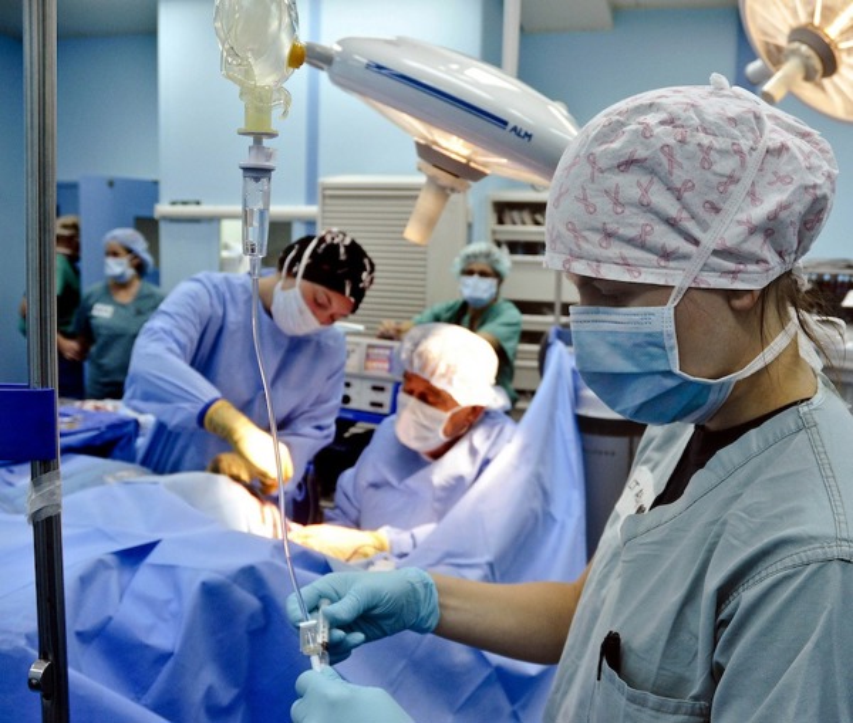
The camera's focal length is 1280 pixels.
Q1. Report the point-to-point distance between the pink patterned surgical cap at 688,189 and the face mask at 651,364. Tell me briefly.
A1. Best guess: 17 centimeters.

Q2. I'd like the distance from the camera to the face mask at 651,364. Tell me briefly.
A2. 122 centimeters or so.

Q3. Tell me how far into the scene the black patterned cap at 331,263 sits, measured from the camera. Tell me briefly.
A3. The black patterned cap at 331,263 sits about 261 centimeters away.

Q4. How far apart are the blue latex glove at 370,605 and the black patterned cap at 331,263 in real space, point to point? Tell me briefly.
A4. Roughly 129 centimeters in a straight line.

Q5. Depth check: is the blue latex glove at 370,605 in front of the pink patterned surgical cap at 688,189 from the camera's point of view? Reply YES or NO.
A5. NO

